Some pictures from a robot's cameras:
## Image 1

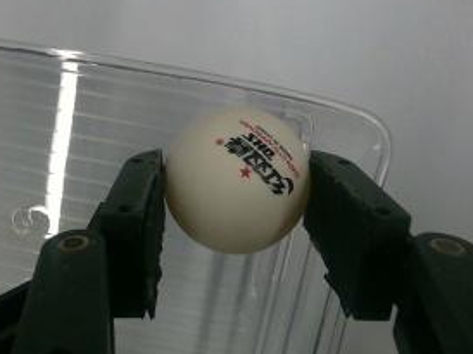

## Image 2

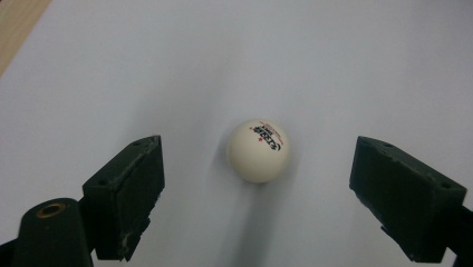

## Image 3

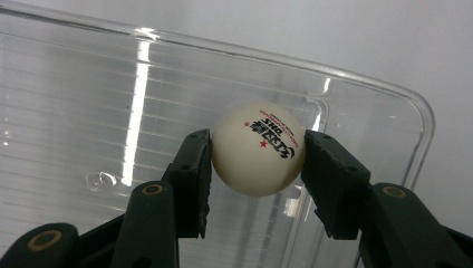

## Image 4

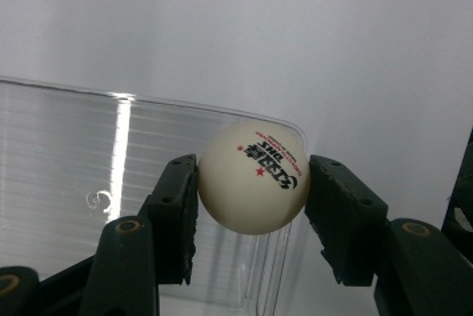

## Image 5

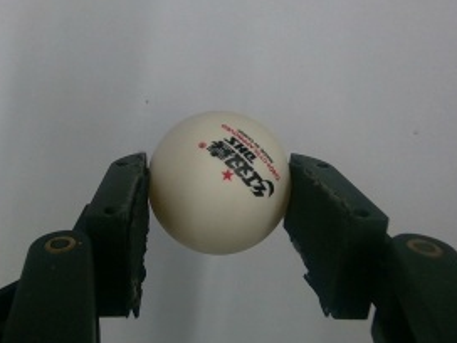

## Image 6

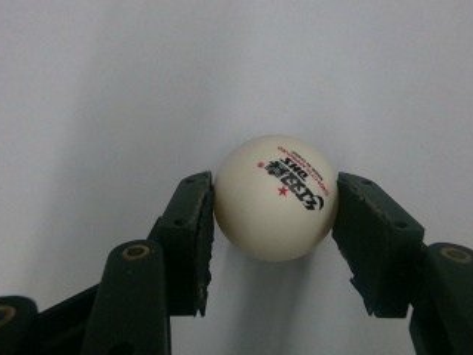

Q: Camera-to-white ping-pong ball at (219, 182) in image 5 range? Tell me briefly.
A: 3.1 inches, roughly.
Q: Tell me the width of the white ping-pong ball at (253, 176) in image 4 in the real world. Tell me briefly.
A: Maybe 1.3 inches.
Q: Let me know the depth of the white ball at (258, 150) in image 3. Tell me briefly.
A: It's 3.2 inches away.
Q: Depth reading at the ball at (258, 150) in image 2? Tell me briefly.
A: I'd estimate 5.6 inches.
